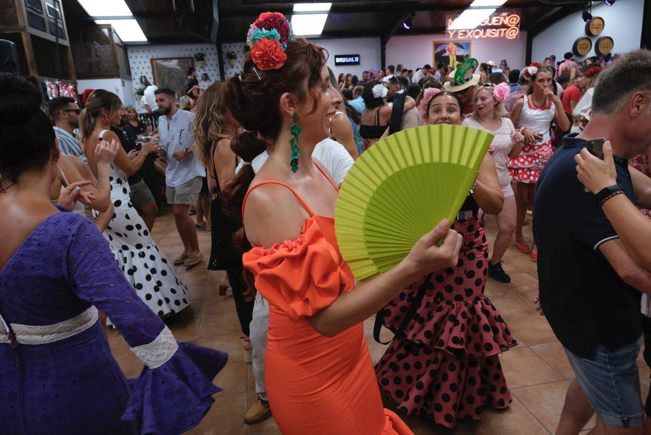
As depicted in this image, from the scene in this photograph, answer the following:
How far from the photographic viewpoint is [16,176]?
3.58 ft

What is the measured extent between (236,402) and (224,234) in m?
1.00

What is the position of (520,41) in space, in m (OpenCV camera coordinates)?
(7.73, -6.99, 15.78)

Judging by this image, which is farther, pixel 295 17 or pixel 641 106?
pixel 295 17

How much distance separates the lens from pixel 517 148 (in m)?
3.52

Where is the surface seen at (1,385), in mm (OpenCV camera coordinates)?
(-912, 473, 1120)

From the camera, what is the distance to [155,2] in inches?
420

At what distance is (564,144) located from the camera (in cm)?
141

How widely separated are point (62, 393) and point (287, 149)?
95 cm

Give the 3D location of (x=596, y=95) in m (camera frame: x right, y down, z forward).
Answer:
(0.95, -0.42, 1.39)

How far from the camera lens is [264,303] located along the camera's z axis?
74.8 inches

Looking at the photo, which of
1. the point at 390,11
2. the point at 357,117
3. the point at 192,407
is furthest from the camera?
the point at 390,11

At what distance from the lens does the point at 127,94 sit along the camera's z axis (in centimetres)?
1284

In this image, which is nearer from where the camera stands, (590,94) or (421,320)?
(421,320)

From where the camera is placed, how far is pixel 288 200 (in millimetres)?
1018

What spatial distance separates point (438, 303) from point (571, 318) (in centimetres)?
74

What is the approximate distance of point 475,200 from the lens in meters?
1.97

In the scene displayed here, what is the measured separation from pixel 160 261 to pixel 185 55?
42.0 feet

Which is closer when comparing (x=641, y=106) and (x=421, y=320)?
(x=641, y=106)

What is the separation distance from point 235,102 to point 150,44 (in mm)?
14511

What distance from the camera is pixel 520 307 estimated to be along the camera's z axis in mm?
3172

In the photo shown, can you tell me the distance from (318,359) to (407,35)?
16072mm

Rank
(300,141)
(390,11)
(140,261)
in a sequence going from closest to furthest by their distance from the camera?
(300,141)
(140,261)
(390,11)
